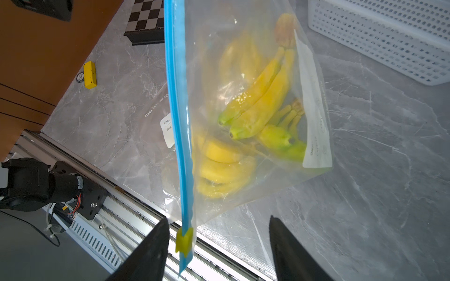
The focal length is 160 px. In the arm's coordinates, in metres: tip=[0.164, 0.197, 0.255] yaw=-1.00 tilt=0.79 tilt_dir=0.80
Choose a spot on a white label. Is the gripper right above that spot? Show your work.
White label: pixel (166, 122)
Going straight down, the gripper lands at: (247, 201)
Offset right in the image ≈ -0.153 m
Offset up in the image ≈ 0.142 m
Image right, in the arm's axes = (cos(yaw), sin(yaw)) = (cos(-1.00), sin(-1.00)) = (0.540, -0.841)
Image up, in the arm's axes = (-sin(yaw), cos(yaw)) = (0.841, 0.540)
Move = offset right × image right + offset up × image up = -0.153 × (0.540, -0.841) + 0.142 × (0.841, 0.540) = (0.037, 0.205) m
Target = tip + move = (0.164, 0.197) + (0.037, 0.205) = (0.201, 0.402) m
Distance to move = √(0.037² + 0.205²) = 0.208 m
Lined up (within 0.02 m)? 0.208 ≥ 0.02, so no
